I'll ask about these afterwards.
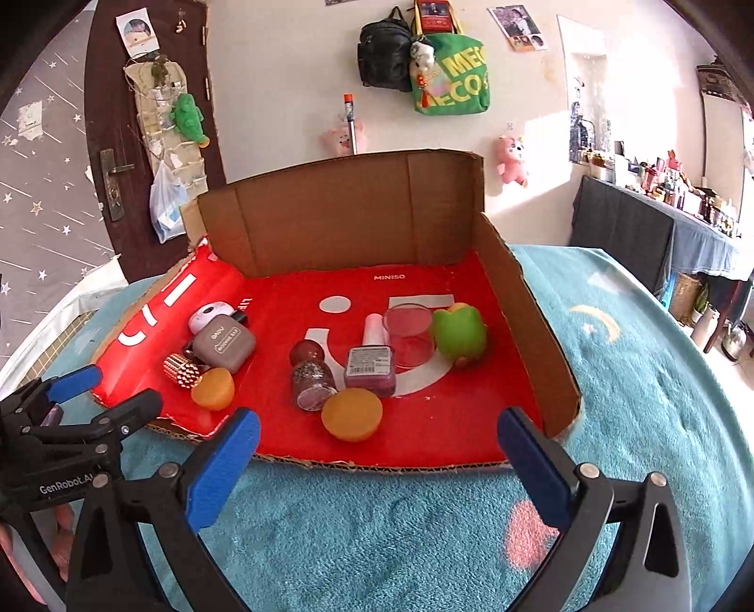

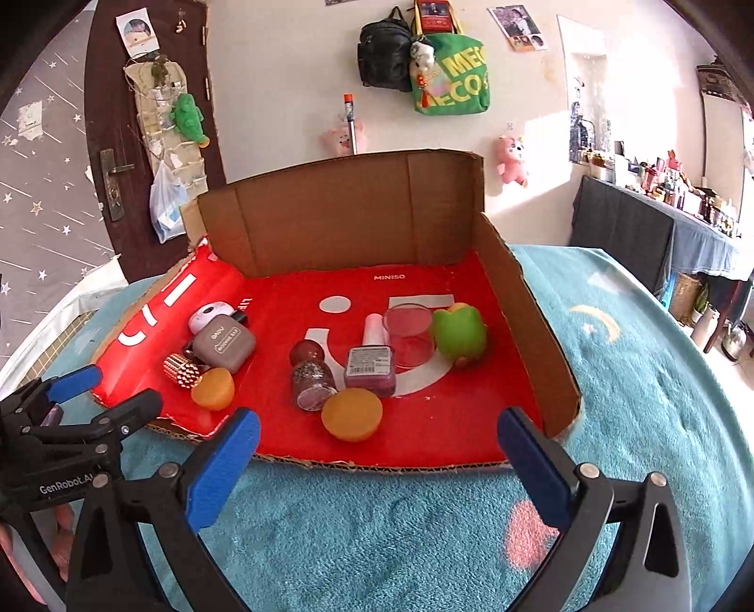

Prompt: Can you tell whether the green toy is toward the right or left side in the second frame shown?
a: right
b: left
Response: b

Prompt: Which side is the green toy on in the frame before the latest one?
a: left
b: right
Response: a

